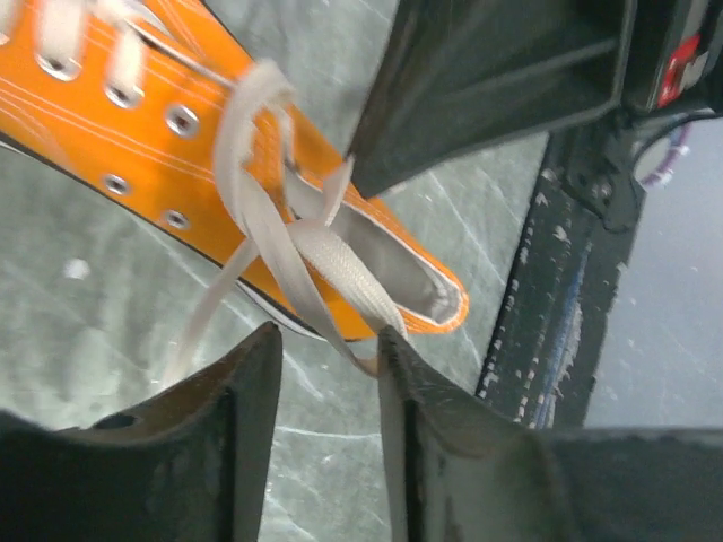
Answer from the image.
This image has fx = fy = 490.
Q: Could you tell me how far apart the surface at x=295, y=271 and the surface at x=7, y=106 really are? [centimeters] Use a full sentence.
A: The actual distance between the surface at x=295, y=271 and the surface at x=7, y=106 is close to 8.9 cm.
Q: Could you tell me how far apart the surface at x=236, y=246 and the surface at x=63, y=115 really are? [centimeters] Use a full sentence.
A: The actual distance between the surface at x=236, y=246 and the surface at x=63, y=115 is close to 6.0 cm.
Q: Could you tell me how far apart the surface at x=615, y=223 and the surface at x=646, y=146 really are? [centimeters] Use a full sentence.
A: The actual distance between the surface at x=615, y=223 and the surface at x=646, y=146 is close to 8.2 cm.
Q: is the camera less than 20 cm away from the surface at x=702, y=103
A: no
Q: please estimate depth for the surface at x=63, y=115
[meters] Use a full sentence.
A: The surface at x=63, y=115 sits 0.132 m from the camera.
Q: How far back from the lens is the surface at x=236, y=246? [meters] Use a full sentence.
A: From where the picture was taken, the surface at x=236, y=246 is about 0.158 m away.
